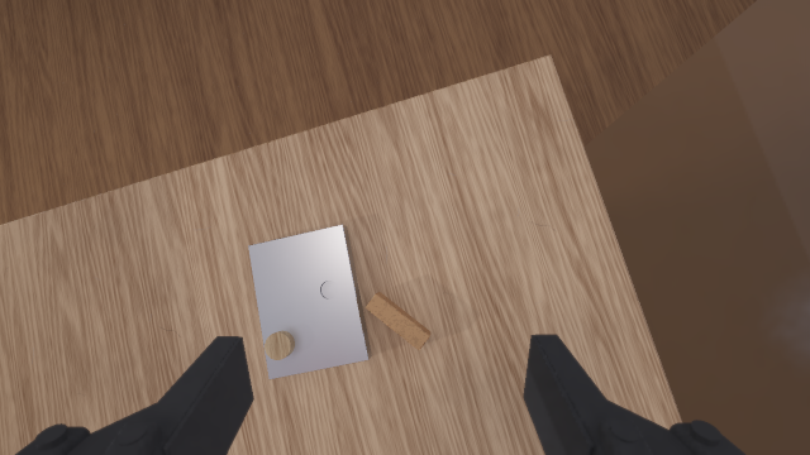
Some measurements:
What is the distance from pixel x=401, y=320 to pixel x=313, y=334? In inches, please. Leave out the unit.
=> 3
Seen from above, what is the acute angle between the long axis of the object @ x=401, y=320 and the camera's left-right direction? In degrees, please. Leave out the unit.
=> 37
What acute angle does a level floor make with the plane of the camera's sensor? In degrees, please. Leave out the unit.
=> 8
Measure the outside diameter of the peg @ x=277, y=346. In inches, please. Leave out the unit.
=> 1
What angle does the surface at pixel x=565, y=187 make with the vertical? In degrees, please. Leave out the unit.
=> 90
